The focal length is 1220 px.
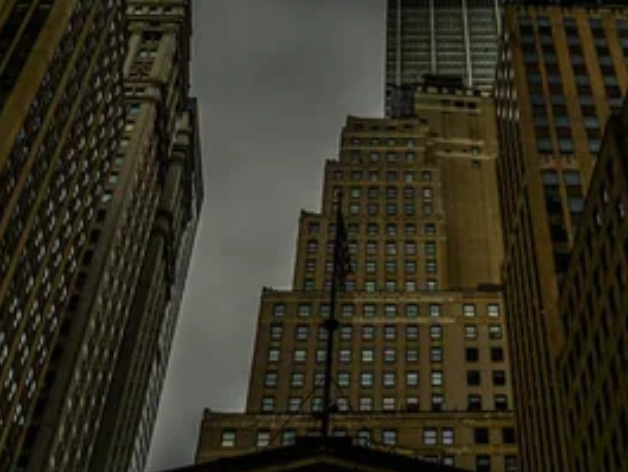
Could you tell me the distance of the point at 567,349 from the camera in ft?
269

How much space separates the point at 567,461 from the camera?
80.1 m

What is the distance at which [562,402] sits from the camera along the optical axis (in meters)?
82.6

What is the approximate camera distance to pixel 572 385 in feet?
263

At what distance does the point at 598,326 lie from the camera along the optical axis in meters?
73.9

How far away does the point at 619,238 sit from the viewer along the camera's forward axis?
69198 mm

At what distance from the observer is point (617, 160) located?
231ft

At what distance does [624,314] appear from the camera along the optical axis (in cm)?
6726
